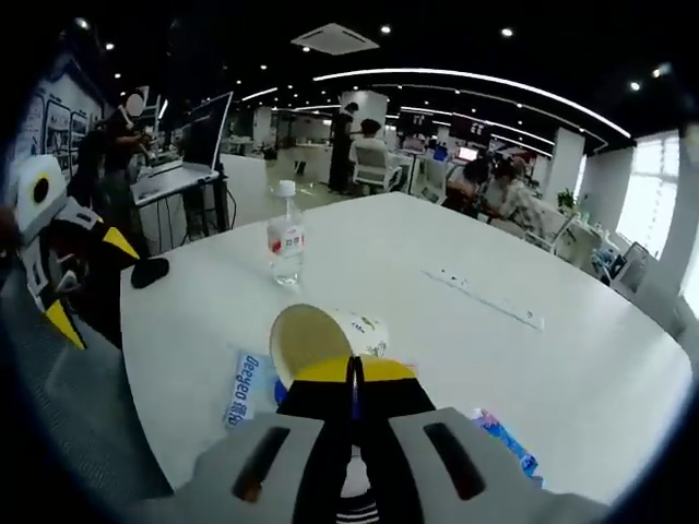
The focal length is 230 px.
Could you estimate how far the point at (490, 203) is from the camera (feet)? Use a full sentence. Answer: From the lens, the point at (490, 203) is about 6.5ft away.
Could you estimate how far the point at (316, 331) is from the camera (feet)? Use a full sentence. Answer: From the lens, the point at (316, 331) is about 0.4ft away.
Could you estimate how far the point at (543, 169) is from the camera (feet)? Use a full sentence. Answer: From the lens, the point at (543, 169) is about 11.6ft away.
